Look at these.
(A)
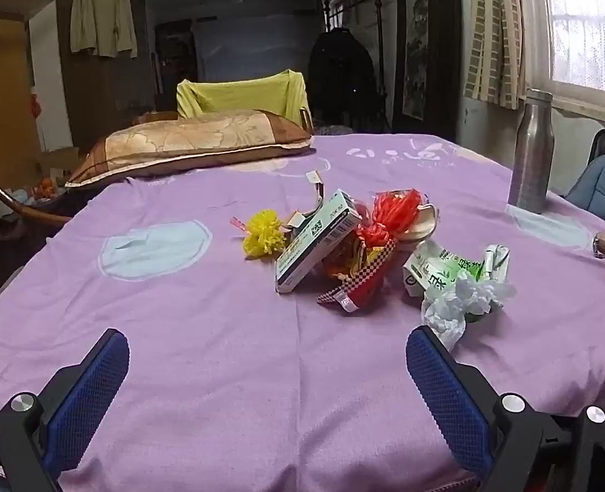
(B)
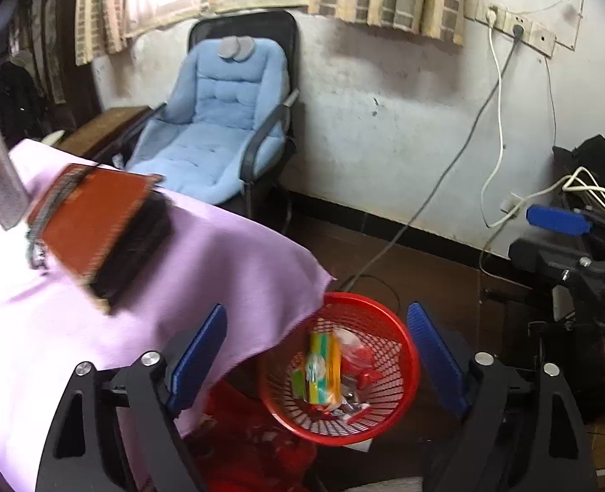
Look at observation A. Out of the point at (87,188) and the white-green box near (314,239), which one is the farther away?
point at (87,188)
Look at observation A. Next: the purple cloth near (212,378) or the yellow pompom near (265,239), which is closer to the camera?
purple cloth
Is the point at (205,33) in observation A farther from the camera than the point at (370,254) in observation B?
Yes
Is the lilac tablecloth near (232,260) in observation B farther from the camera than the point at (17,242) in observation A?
No
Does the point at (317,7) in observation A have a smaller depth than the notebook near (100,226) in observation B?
No
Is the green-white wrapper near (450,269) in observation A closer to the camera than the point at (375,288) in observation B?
Yes
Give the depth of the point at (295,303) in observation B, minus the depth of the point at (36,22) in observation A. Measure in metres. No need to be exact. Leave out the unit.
-1.3
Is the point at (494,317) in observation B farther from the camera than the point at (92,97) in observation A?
No
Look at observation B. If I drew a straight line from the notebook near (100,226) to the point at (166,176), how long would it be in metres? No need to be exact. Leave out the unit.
0.7
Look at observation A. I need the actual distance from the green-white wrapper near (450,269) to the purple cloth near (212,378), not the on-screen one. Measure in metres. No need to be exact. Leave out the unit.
0.2
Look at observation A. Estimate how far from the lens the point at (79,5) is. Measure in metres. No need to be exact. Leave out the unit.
1.6
